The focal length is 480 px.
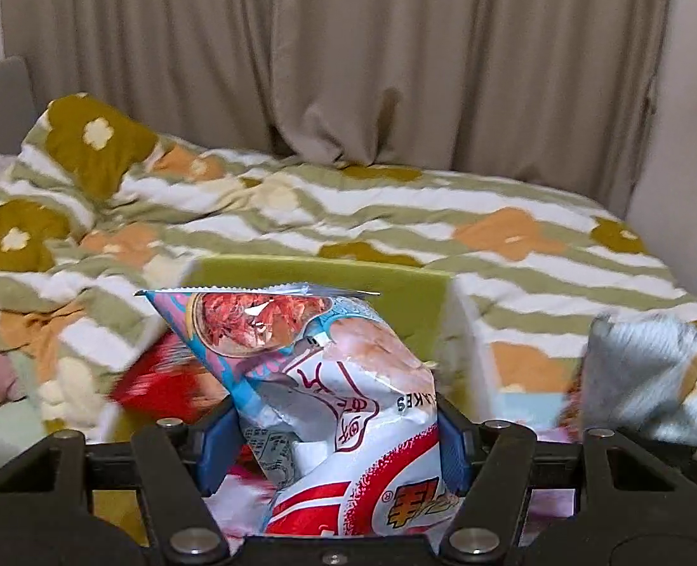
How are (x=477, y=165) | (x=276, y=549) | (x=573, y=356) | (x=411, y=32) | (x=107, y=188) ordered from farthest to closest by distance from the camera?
(x=477, y=165) > (x=411, y=32) > (x=107, y=188) > (x=573, y=356) > (x=276, y=549)

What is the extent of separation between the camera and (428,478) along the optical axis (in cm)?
11.8

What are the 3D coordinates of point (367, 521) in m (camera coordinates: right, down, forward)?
(0.005, 0.061, 0.112)

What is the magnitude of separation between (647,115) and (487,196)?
67.8 cm

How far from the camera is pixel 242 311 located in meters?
0.136

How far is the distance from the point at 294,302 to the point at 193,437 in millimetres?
50

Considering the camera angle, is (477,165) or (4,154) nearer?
(4,154)

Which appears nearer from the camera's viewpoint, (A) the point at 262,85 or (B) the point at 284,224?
(B) the point at 284,224

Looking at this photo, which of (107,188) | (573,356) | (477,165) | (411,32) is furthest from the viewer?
(477,165)

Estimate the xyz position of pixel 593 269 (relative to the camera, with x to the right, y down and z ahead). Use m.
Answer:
(0.573, -0.034, 1.004)

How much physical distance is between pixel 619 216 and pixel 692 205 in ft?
1.174

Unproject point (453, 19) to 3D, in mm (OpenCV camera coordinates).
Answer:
(301, -747, 1176)

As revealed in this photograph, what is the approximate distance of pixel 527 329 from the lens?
2.780 ft

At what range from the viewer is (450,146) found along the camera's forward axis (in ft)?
4.646

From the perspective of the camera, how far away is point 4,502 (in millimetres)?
57

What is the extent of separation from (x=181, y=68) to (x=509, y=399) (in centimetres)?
130.3

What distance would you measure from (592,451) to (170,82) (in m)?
1.514

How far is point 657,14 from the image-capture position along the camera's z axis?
1063 millimetres

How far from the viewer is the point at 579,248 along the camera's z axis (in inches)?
42.32

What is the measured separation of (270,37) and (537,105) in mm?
822

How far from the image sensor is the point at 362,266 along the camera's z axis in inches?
16.67

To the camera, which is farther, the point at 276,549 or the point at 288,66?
the point at 288,66

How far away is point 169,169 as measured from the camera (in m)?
1.112
